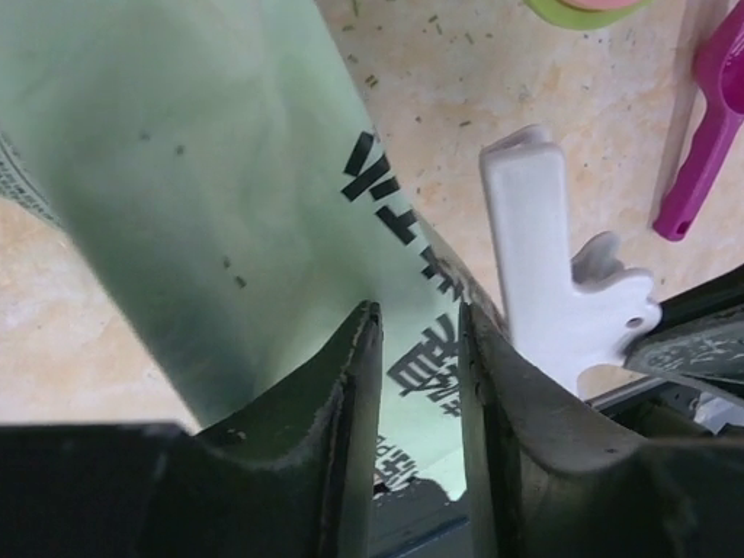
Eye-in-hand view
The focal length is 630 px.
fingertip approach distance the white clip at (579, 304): 0.02 m
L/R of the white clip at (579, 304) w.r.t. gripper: right
